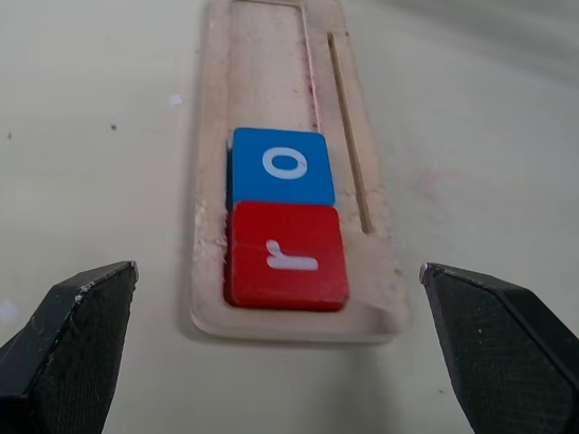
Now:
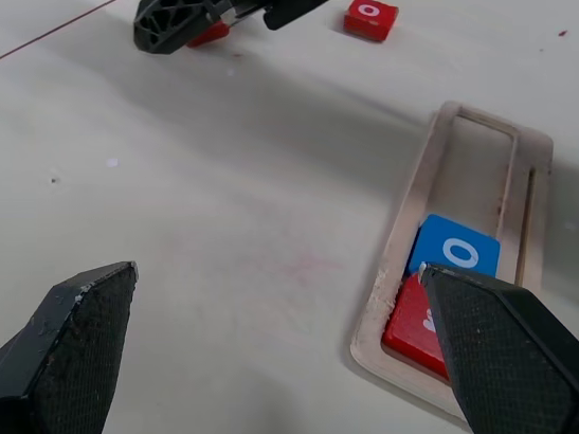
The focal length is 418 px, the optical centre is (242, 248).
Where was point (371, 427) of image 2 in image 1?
hidden
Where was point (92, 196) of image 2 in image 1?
[138, 134]
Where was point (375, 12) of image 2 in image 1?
out of view
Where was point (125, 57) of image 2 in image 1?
out of view
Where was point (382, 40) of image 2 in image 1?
out of view
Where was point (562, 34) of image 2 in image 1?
out of view
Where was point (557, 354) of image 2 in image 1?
on the gripper
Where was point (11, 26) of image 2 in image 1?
out of view
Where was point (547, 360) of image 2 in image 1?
on the gripper
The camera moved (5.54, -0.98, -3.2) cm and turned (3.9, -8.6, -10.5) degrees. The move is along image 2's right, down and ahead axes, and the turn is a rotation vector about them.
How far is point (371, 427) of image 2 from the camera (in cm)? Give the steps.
Same point in image 1: hidden, so can't triangulate
Depth ≈ 13.4 cm
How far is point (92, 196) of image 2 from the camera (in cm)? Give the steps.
Same point in image 1: (138, 134)
Lens distortion: small
Corrected for the turn = (138, 134) rotated by (-3.9, 8.6, 10.5) degrees = (222, 155)
Shift in x = 222 − 92 = 130 px
Pixels from centre = 222 − 242 = -20 px
Depth = (focal length × move right − pixels from centre × move ahead) ÷ shift = (418 × 5.54 − (-20) × (-3.2)) ÷ 130 = (2315.72 − 64) ÷ 130 = 2251.72 ÷ 130 = 17.3 cm
